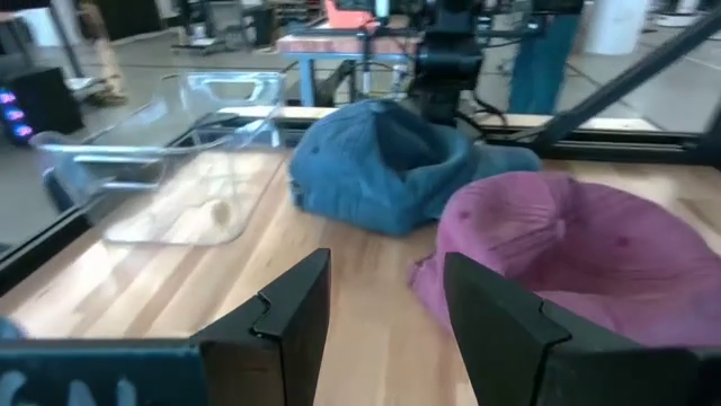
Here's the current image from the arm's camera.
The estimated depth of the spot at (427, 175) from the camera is 353mm.
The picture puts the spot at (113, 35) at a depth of 3975mm.
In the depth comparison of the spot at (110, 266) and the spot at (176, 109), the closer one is the spot at (110, 266).
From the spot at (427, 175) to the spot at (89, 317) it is 312mm.
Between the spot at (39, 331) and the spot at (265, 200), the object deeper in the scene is the spot at (265, 200).
